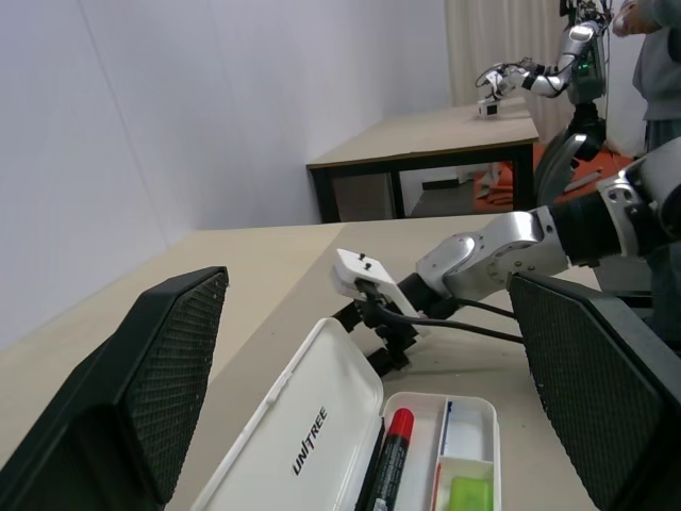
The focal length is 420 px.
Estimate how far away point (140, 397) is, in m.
0.061
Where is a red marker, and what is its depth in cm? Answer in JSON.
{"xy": [394, 455], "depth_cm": 28.9}
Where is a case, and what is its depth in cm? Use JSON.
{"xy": [301, 452], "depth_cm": 25.1}
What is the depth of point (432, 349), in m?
0.407
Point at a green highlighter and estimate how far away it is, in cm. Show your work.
Position in the image: (471, 494)
Endpoints: (450, 493), (492, 493)
Size in pixels = 492 - 450 = 42 px
True size ≈ 2.5 cm
Depth = focal length · true size / size in pixels = 420 · 2.5 / 42 = 25.0 cm
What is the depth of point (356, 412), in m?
0.311
